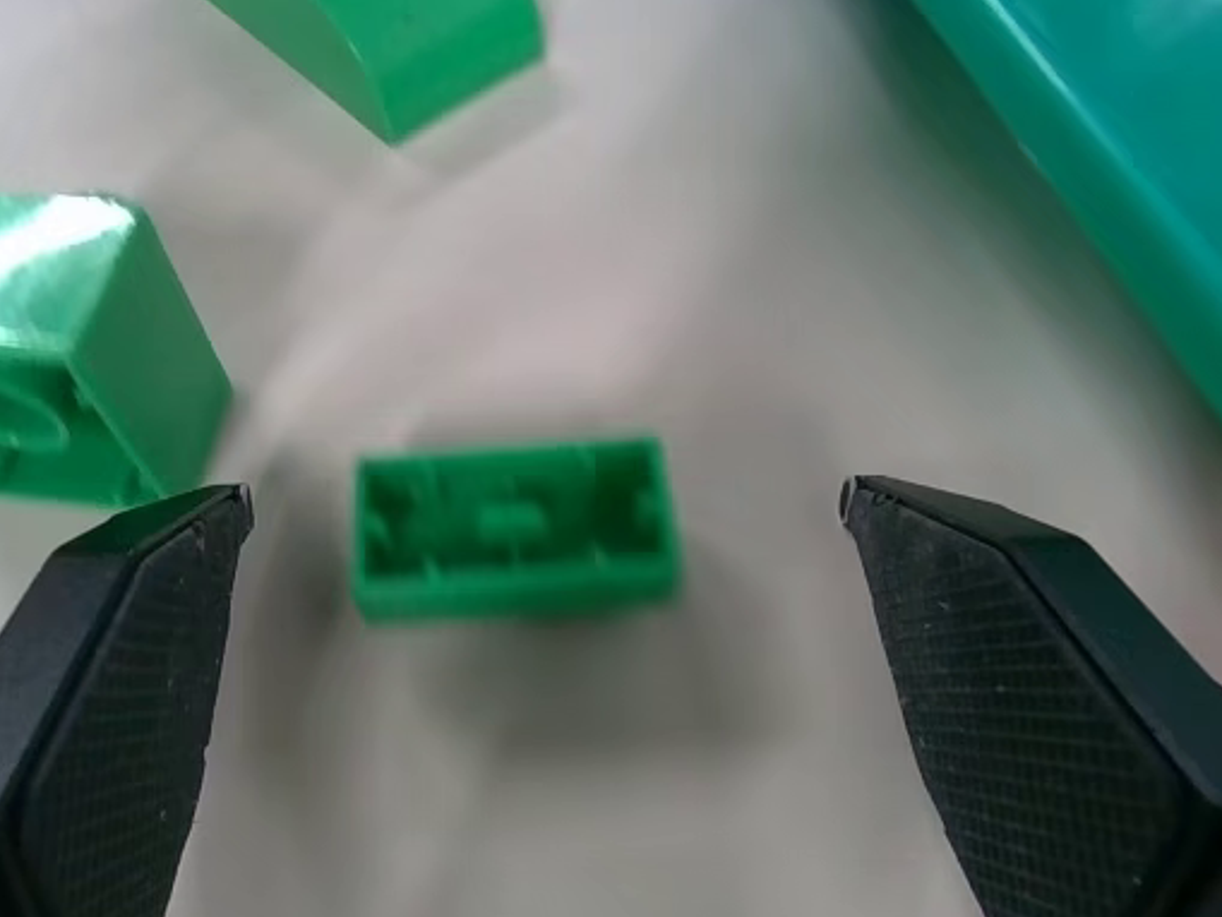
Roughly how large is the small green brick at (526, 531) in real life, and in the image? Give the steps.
Actual size ≈ 3.3 cm
Edges: (353, 543), (674, 521)
Apparent size = √((674 − 353)² + (543 − 521)²) = 322 px
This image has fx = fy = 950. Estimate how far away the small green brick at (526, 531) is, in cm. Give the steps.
Depth = focal length × actual size / apparent size = 950 × 3.3 / 322 = 9.7 cm
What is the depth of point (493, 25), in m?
0.135
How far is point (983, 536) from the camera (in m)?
0.077
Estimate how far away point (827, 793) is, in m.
0.094
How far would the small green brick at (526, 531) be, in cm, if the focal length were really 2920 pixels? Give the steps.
Depth = focal length × actual size / apparent size = 2920 × 3.3 / 322 = 29.9 cm
